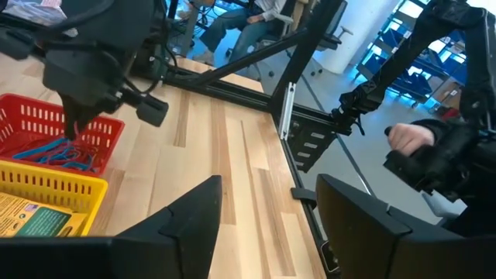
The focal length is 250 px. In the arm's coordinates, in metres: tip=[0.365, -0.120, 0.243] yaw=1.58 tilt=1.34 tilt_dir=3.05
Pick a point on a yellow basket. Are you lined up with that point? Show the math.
Yellow basket: pixel (52, 187)
Spot straight below the gripper: below the image
Offset right in the image ≈ -0.173 m
Offset up in the image ≈ 0.127 m
Image right, in the arm's axes = (cos(yaw), sin(yaw)) = (cos(1.58), sin(1.58)) = (-0.009, 1.000)
Image up, in the arm's axes = (-sin(yaw), cos(yaw)) = (-1.000, -0.009)
Move = offset right * image right + offset up * image up = -0.173 * (-0.009, 1.000) + 0.127 * (-1.000, -0.009) = (-0.125, -0.174) m
Goal = tip + move = (0.365, -0.120) + (-0.125, -0.174) = (0.240, -0.294) m
Length of the move = sqrt((-0.125)^2 + (-0.174)^2) = 0.214 m
Lined up (within 0.02 m)? 0.214 >= 0.02, so no
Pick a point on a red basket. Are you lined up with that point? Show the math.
Red basket: pixel (32, 117)
Spot straight below the gripper: below the image
Offset right in the image ≈ -0.261 m
Offset up in the image ≈ 0.230 m
Image right, in the arm's axes = (cos(yaw), sin(yaw)) = (cos(1.58), sin(1.58)) = (-0.009, 1.000)
Image up, in the arm's axes = (-sin(yaw), cos(yaw)) = (-1.000, -0.009)
Move = offset right * image right + offset up * image up = -0.261 * (-0.009, 1.000) + 0.230 * (-1.000, -0.009) = (-0.228, -0.263) m
Goal = tip + move = (0.365, -0.120) + (-0.228, -0.263) = (0.137, -0.383) m
Length of the move = sqrt((-0.228)^2 + (-0.263)^2) = 0.348 m
Lined up (within 0.02 m)? 0.348 >= 0.02, so no
